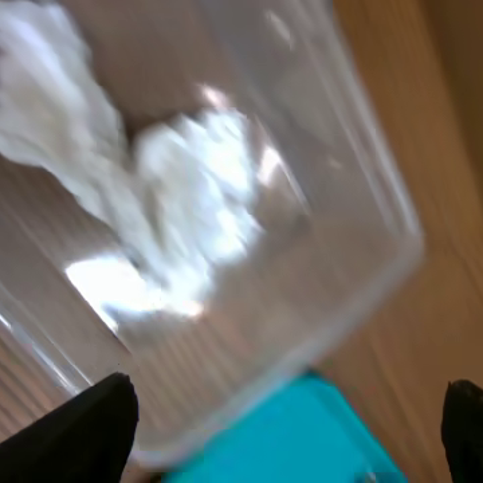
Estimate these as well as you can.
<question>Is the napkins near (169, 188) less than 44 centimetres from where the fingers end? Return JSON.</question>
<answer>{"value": true}</answer>
